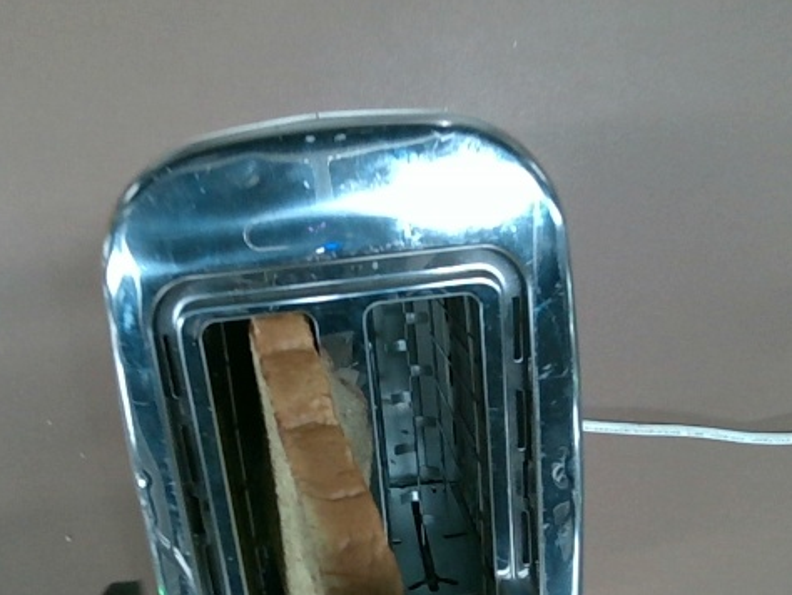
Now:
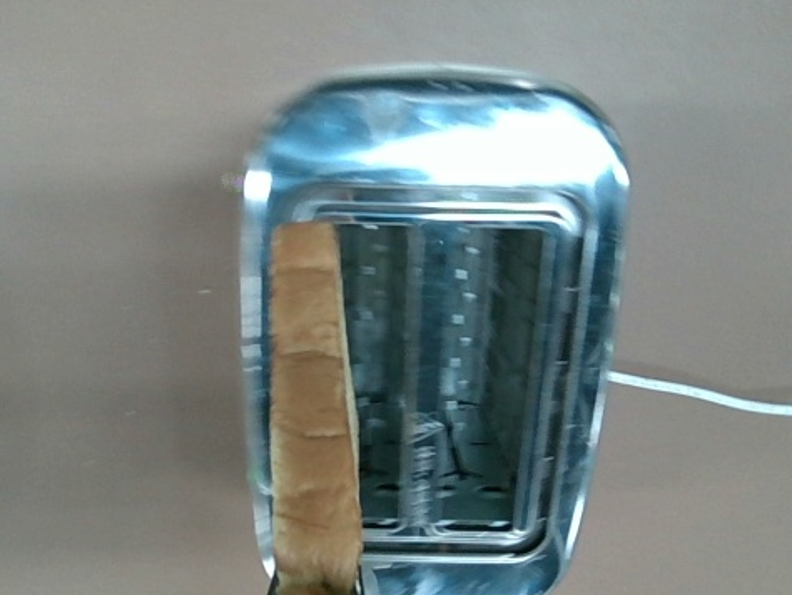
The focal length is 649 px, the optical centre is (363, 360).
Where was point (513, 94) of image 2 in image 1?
[409, 137]
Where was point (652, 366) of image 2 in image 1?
[643, 410]
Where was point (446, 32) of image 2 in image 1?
[357, 77]
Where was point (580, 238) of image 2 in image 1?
[519, 297]
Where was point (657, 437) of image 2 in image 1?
[662, 487]
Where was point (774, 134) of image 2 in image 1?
[735, 140]
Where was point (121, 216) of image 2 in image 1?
[28, 322]
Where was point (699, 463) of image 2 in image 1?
[714, 510]
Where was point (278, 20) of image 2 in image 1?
[170, 89]
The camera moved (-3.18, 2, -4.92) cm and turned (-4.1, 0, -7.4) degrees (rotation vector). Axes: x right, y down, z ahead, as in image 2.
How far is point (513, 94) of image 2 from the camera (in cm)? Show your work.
Match in image 1: (409, 137)
Lens distortion: small
With the camera's turn undone = (409, 137) rotated by (4.1, 0, 7.4) degrees = (442, 92)
Parallax in x = 442 − 513 = -71 px
Pixels from centre = 442 − 363 = 79 px
Depth = (focal length × move right − pixels from centre × move ahead) / parallax = (649 × (-3.18) − 79 × (-4.92)) / (-71) = (-2063.82 − (-388.68)) / (-71) = -1675.14 / (-71) = 23.6 cm
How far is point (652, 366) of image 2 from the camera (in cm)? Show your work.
Match in image 1: (643, 410)
Lens distortion: small
With the camera's turn undone = (643, 410) rotated by (4.1, 0, 7.4) degrees = (636, 399)
Parallax in y = 399 − 366 = 33 px
Pixels from centre = 399 − 360 = 39 px
Depth = (focal length × move down − pixels from centre × move ahead) / parallax = (649 × 2 − 39 × (-4.92)) / 33 = (1298 − (-191.88)) / 33 = 1489.88 / 33 = 45.1 cm
